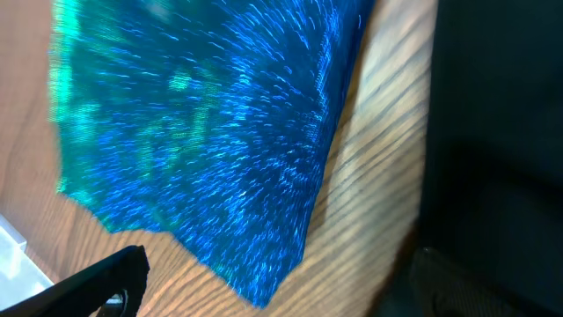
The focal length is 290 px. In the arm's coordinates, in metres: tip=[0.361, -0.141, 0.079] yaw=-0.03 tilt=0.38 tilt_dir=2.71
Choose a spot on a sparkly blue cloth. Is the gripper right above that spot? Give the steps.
Sparkly blue cloth: pixel (182, 184)
Going straight down, the gripper lands at: (330, 174)
Error right in the picture ≈ -0.108 m
Error up in the picture ≈ -0.019 m
Picture right, in the arm's axes = (cos(yaw), sin(yaw)) = (cos(-0.03), sin(-0.03)) = (1.000, -0.030)
Picture up, in the arm's axes = (-sin(yaw), cos(yaw)) = (0.030, 1.000)
Move = error right × picture right + error up × picture up = -0.108 × (1.000, -0.030) + (-0.019) × (0.030, 1.000) = (-0.109, -0.016) m
Goal = tip + move = (0.361, -0.141) + (-0.109, -0.016) = (0.252, -0.157) m
Length of the move = √((-0.109)² + (-0.016)²) = 0.110 m
Lined up (within 0.02 m)? 0.110 ≥ 0.02, so no
